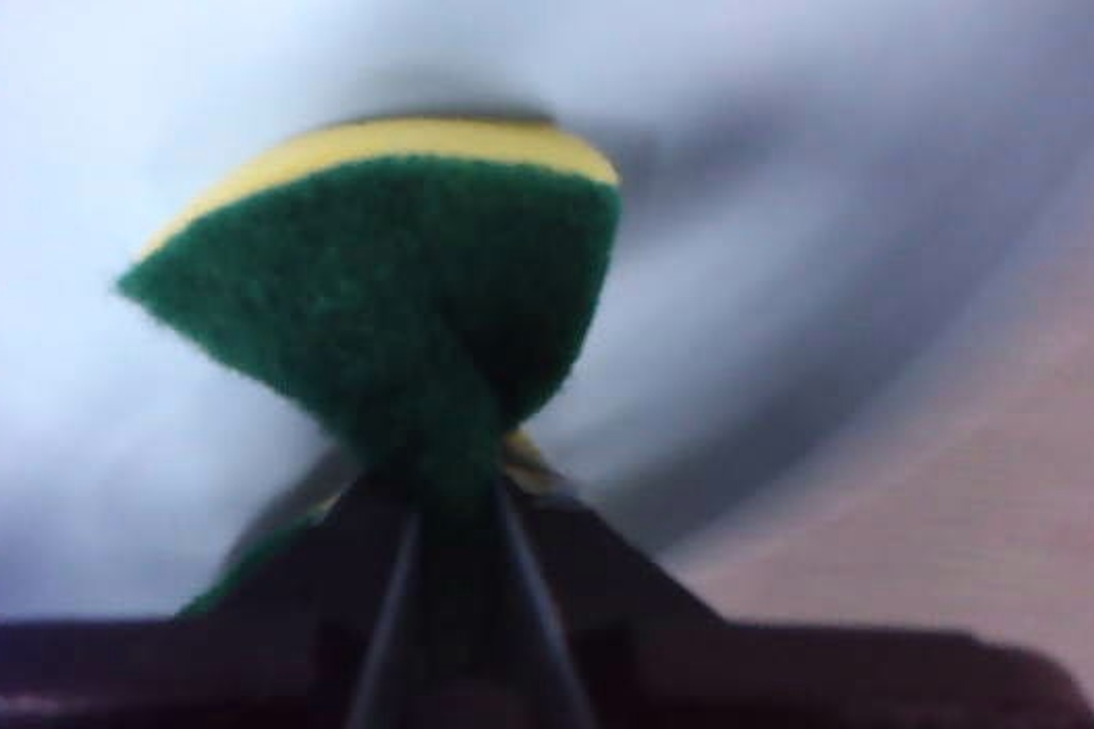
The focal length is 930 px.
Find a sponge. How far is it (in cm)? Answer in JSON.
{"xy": [401, 273], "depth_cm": 12.2}
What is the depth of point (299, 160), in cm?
12.4
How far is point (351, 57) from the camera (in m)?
0.136
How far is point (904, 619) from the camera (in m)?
0.267
